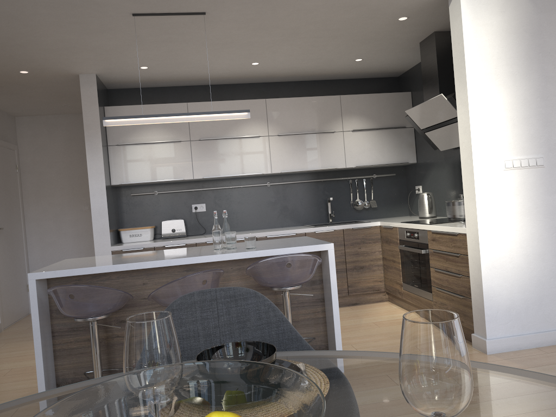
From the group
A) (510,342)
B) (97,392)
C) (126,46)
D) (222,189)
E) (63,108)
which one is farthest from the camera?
(63,108)

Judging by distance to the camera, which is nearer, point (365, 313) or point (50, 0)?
point (50, 0)

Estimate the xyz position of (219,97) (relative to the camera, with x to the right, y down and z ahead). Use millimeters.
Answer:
(-655, -1234, 5352)

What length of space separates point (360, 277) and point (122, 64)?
10.2ft

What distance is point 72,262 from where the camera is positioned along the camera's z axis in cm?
326

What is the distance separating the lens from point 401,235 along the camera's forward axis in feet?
14.8

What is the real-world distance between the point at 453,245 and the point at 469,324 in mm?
575

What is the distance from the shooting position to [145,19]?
11.1 ft

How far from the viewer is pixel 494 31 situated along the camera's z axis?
327cm

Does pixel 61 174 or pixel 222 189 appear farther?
pixel 61 174

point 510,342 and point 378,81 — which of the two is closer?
point 510,342

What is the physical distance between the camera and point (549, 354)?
3156 mm

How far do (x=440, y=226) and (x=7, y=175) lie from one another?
4.92 meters

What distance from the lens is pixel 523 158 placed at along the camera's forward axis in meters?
3.29

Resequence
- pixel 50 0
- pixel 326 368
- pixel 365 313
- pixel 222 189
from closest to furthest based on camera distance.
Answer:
1. pixel 326 368
2. pixel 50 0
3. pixel 365 313
4. pixel 222 189

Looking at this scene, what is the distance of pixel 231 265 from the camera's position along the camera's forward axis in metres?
3.18

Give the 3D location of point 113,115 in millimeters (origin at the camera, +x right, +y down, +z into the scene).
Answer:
(-1665, -935, 4866)

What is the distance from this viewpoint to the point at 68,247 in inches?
245

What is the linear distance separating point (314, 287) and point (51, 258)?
4.31 m

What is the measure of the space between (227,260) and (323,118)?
2570mm

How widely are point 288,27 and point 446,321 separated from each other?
360 cm

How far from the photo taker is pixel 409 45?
4.50 metres

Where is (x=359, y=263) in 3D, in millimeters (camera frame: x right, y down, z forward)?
(847, 571, 4991)
